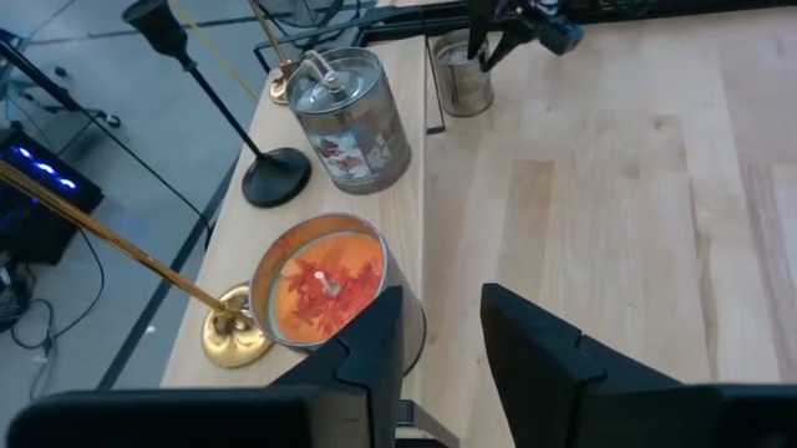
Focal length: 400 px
In this image, the depth of the silver tin at (346,116) is roughly 27.8 centimeters.
Considering the orange candle tin at (328,266) and the black candlestick at (278,173), the one nearest the gripper tips turns out to be the orange candle tin.
The off-center distance of the silver tin at (346,116) from the gripper centerline is 4.9 centimeters to the left.
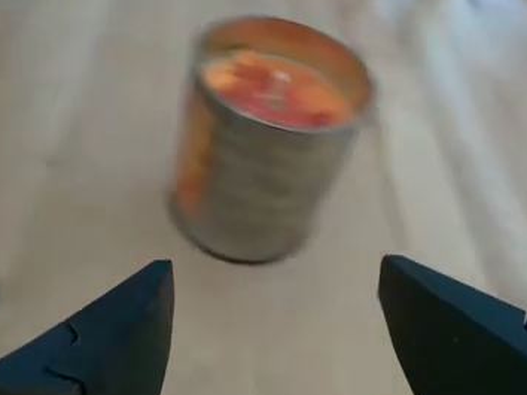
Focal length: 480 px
In this image, the depth of the orange candle at (270,85) is roughly 21.1 centimeters.
